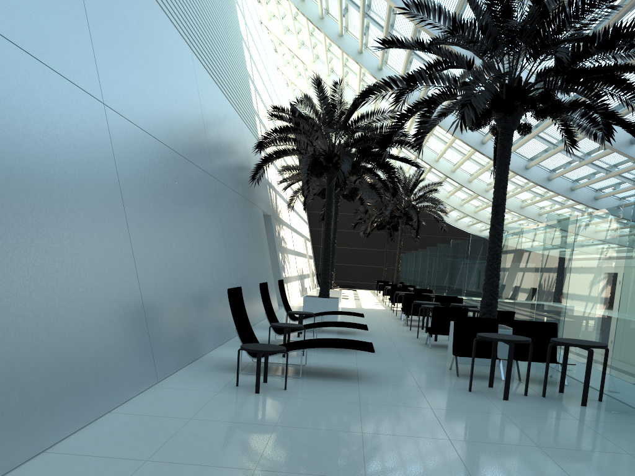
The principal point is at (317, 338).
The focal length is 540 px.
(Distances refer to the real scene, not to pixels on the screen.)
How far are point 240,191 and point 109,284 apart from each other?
352 inches

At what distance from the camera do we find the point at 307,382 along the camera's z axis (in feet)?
23.5

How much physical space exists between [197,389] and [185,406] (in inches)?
29.8

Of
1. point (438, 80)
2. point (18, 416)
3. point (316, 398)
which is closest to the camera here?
point (18, 416)

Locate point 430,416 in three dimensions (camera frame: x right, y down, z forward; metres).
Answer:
(1.22, 0.84, 5.83)

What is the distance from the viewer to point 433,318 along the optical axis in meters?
11.1

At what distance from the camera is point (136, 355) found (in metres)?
6.05

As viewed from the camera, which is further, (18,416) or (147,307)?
(147,307)

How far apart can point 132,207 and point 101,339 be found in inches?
80.7

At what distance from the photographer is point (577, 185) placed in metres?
19.9

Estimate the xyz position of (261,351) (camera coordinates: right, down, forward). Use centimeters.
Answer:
(-65, 15, 632)

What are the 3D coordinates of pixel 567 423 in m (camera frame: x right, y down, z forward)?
(2.74, 0.93, 5.93)

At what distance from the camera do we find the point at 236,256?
12285 mm

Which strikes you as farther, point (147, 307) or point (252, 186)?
point (252, 186)

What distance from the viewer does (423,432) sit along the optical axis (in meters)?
5.24

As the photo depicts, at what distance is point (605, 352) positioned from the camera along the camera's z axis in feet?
23.2

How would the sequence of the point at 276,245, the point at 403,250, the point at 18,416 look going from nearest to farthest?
the point at 18,416 < the point at 276,245 < the point at 403,250

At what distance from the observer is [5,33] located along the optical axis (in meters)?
4.42

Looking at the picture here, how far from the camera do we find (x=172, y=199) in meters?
8.17

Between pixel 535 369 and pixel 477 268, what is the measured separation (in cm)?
599

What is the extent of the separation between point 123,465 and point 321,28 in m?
20.7

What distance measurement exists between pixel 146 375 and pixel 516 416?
425 cm

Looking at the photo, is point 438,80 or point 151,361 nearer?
point 151,361
